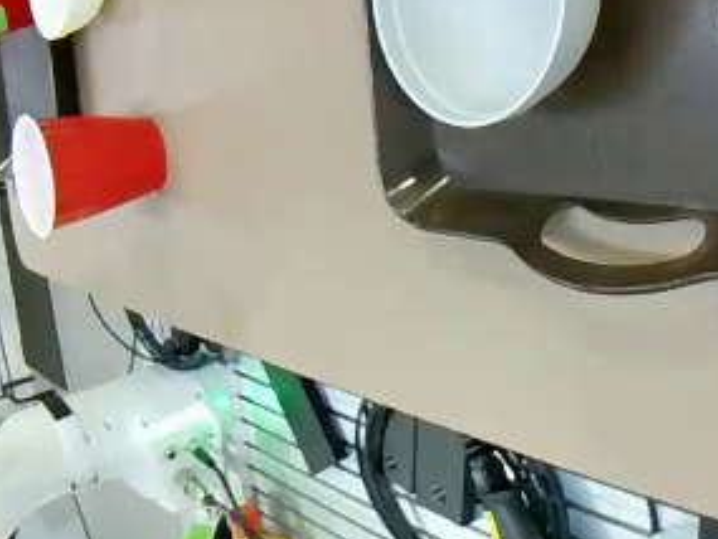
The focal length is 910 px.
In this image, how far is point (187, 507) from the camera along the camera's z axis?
1.104 meters

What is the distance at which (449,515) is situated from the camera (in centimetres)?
75.8

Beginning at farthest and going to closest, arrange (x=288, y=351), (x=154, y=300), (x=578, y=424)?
(x=154, y=300), (x=288, y=351), (x=578, y=424)

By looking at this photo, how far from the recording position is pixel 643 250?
1.210 feet

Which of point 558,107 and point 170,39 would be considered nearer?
point 558,107

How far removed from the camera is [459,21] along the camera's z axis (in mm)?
404

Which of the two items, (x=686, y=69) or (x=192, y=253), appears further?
(x=192, y=253)

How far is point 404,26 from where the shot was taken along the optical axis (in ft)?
1.330

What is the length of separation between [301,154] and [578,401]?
245 millimetres

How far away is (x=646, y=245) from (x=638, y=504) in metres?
0.311

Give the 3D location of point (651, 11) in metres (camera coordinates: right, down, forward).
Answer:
(0.117, -0.106, 0.349)

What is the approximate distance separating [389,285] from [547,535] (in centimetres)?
26.9

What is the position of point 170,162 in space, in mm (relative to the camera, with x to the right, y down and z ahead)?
(-155, -87, 733)

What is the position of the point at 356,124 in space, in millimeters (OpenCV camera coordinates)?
(-2, -84, 525)

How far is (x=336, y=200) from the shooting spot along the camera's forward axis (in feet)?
1.827

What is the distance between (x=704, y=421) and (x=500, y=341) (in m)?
0.125

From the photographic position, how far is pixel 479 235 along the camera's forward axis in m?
0.425

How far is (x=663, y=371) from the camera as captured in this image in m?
0.390

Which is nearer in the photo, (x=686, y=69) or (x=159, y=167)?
(x=686, y=69)

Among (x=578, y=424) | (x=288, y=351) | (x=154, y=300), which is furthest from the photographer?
(x=154, y=300)

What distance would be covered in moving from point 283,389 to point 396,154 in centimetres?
51.4

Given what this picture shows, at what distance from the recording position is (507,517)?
2.184 feet

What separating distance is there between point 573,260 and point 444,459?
40.1 centimetres
